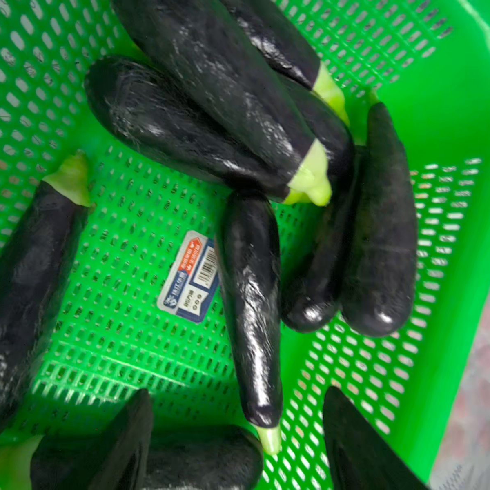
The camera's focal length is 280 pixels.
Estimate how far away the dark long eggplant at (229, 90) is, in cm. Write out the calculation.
True size ≈ 3.7 cm
Edge pixels: (208, 113), (262, 57)
Size in the image = √((262 - 208)² + (113 - 57)²) = 78 px
Distance from the camera = focal length · true size / size in the image = 280 · 3.7 / 78 = 13.3 cm
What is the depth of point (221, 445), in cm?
6.8
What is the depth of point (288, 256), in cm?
21.2
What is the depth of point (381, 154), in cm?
17.3
